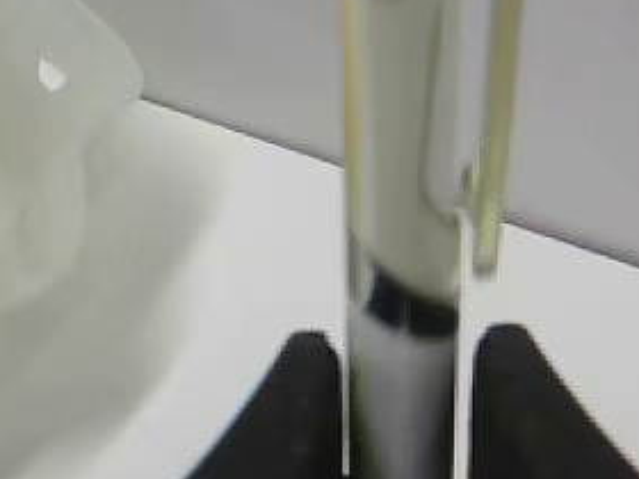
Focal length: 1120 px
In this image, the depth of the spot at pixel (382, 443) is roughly 0.11 m.
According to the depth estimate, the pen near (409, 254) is 0.10 m from the camera.
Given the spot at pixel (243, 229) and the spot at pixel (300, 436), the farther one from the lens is the spot at pixel (243, 229).
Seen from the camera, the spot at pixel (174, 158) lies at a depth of 0.37 m.
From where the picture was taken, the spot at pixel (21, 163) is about 0.35 m away.
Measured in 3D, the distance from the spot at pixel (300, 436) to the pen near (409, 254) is 0.02 m.
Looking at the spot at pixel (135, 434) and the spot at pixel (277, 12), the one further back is the spot at pixel (277, 12).
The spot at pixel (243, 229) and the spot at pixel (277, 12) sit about 0.07 m from each other.
